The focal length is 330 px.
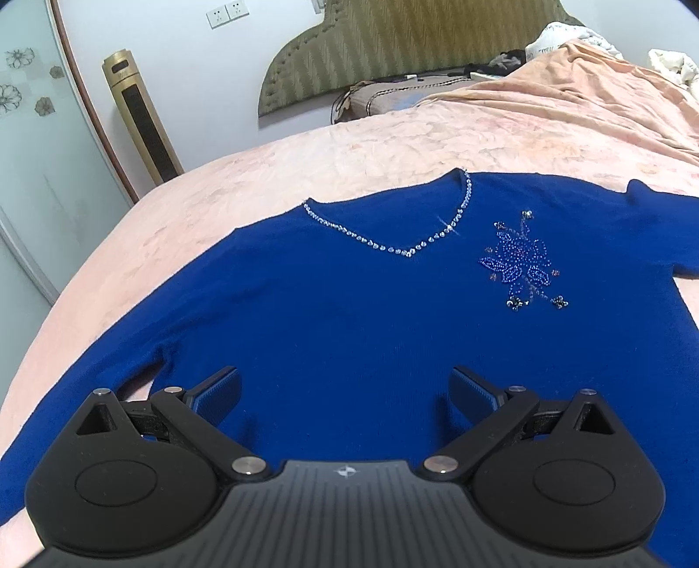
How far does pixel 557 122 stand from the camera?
0.402 metres

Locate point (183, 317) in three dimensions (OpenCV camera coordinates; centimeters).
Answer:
(-14.6, 2.4, 26.7)

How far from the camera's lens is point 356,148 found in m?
0.492

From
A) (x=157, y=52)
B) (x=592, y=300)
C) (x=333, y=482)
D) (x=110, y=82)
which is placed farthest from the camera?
(x=157, y=52)

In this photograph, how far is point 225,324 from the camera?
0.251 metres

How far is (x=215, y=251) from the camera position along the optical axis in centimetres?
34.5

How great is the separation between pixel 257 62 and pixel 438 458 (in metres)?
1.497

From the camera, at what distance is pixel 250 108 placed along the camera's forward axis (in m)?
1.223

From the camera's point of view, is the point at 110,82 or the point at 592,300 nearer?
the point at 592,300

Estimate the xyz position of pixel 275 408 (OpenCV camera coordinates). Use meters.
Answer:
(-0.043, 0.072, 0.187)

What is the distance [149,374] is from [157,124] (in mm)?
1183

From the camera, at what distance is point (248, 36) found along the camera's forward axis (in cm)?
101.8

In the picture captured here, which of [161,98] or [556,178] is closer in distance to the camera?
[556,178]

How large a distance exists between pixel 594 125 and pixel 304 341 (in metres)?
0.542

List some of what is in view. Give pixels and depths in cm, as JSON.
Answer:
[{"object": "olive headboard", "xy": [392, 48], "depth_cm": 113.8}, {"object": "pink bedspread", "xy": [271, 175], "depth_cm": 49.3}, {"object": "royal blue knit sweater", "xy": [349, 315], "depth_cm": 22.9}, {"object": "gold tower fan", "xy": [140, 118], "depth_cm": 92.4}, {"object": "beaded flower", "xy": [521, 262], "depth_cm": 22.4}, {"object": "rhinestone V-neck", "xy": [406, 251], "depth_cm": 26.6}]

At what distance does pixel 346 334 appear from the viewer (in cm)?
21.7

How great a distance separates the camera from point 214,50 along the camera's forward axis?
40.17 inches

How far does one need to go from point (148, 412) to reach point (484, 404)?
0.364 feet
